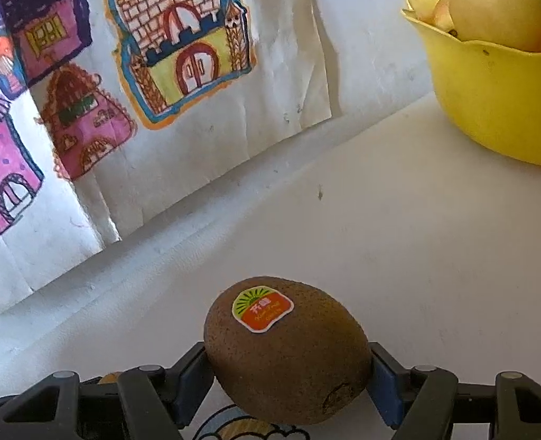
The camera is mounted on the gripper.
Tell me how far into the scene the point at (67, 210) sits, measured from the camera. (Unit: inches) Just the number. 7.8
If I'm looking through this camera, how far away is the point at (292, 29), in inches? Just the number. 9.4
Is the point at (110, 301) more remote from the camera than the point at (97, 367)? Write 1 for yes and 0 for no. 1
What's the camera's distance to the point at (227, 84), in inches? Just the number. 9.0
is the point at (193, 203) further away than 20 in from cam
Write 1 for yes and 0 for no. 0
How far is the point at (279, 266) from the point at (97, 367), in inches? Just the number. 4.7
